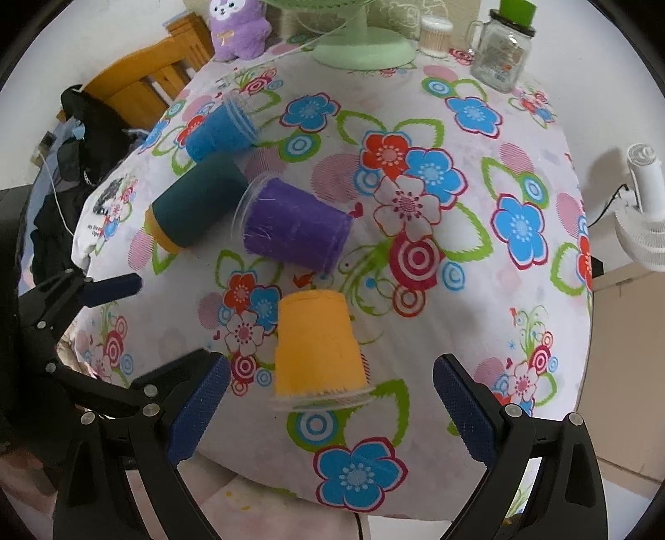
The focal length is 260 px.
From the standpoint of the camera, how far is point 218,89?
32.4 cm

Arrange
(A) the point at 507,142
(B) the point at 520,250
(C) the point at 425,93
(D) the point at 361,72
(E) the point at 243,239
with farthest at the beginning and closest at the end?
(D) the point at 361,72 → (C) the point at 425,93 → (A) the point at 507,142 → (B) the point at 520,250 → (E) the point at 243,239

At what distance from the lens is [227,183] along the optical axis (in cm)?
21.9

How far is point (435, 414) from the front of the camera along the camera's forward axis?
0.629 ft

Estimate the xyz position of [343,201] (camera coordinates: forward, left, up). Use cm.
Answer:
(24.3, -1.3, 8.2)

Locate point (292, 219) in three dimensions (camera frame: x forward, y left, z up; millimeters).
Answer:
(178, 27, 46)

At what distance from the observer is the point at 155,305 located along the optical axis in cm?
25.1

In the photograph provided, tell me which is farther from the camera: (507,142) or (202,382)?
(507,142)

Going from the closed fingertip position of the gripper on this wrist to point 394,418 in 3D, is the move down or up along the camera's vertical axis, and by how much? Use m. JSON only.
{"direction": "down", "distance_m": 0.081}

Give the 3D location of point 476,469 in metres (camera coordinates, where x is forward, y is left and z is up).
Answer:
(0.171, -0.143, -0.181)

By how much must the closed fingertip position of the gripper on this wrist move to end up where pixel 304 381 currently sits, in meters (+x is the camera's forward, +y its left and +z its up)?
(0.021, 0.018, -0.024)

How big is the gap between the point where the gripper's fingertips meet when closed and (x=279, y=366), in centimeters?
5.6

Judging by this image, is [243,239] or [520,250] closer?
[243,239]

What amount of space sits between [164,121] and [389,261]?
0.472 meters

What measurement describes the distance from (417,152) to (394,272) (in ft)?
0.469

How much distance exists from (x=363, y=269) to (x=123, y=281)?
206mm

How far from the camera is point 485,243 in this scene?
215 millimetres

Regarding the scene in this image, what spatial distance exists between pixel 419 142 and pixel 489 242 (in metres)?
0.136

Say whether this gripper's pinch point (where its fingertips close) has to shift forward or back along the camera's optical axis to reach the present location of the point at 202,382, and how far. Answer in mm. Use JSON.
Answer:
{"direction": "back", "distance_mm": 45}

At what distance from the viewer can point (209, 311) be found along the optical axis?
0.785 ft

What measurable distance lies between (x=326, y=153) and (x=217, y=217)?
136mm

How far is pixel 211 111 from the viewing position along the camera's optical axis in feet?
1.017

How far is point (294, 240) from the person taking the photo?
18.2 cm

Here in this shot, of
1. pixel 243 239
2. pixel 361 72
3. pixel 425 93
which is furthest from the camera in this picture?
pixel 361 72

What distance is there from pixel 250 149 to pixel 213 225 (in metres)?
0.107

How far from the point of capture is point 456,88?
261mm
